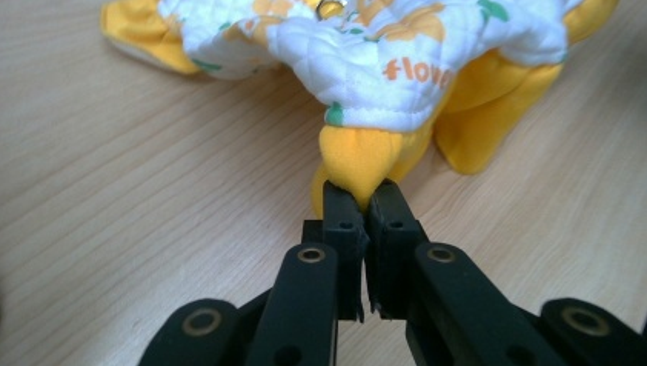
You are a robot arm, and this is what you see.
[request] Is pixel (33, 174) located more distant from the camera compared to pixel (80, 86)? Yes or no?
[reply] No.
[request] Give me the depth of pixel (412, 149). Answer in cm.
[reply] 11.7 centimetres.
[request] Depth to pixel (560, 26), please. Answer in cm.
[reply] 13.8 centimetres.
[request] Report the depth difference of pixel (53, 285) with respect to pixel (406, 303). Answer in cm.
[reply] 5.9 centimetres.
